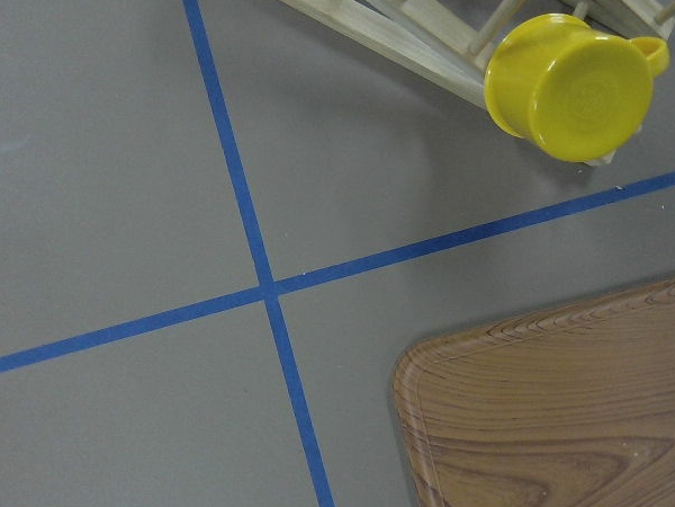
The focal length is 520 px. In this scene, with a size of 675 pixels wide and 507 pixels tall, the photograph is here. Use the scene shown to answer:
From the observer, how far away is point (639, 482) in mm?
358

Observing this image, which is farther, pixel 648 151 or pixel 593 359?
pixel 648 151

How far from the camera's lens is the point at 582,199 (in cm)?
38.1

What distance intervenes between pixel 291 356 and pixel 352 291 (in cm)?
6.2

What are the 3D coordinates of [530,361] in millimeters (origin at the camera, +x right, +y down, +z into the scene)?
(131, 73, 357)

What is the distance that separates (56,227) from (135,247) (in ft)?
0.178

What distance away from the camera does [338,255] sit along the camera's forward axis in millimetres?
365

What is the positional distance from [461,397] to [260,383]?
5.39 inches

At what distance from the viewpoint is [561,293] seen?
37.6 cm

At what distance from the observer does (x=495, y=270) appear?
373 millimetres

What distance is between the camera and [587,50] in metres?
0.266

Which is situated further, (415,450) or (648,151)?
(648,151)

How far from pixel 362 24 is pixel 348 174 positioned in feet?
0.333

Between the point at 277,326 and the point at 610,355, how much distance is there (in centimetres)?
23.0

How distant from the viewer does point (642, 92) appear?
0.275 metres

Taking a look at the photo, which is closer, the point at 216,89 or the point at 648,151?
the point at 216,89

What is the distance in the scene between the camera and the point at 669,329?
14.36 inches

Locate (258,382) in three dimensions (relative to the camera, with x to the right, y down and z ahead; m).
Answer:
(-0.054, 0.088, 0.357)

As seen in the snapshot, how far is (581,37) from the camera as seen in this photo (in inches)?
10.63

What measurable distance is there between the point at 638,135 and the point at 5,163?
0.449 meters

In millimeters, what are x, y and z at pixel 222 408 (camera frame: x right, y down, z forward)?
(-79, 105, 354)
